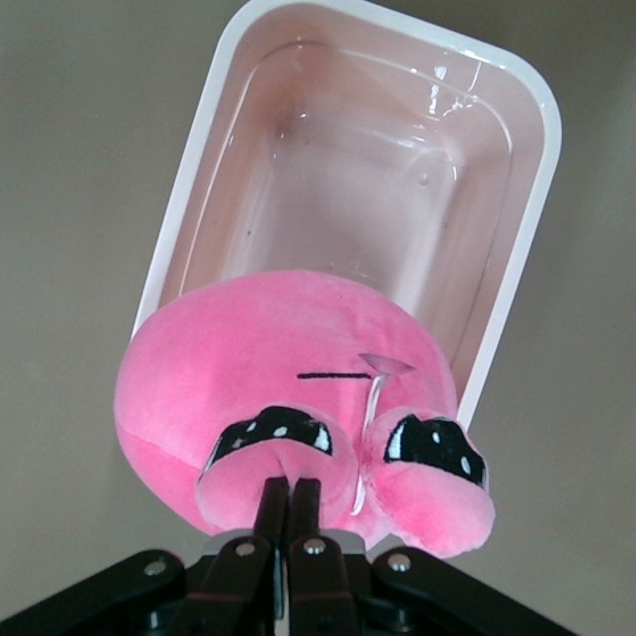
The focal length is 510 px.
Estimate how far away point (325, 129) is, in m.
0.463
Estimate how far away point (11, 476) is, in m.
0.482
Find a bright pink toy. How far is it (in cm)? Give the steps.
Position in the image: (292, 374)
Opposite edges: (116, 388), (455, 421)
Size in the image = √((455 − 116)² + (421 − 388)²) = 341 px
Physical size ≈ 13.8 cm
Distance = focal length × physical size / size in the image = 510 × 13.8 / 341 = 20.6 cm
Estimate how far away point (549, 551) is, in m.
0.508
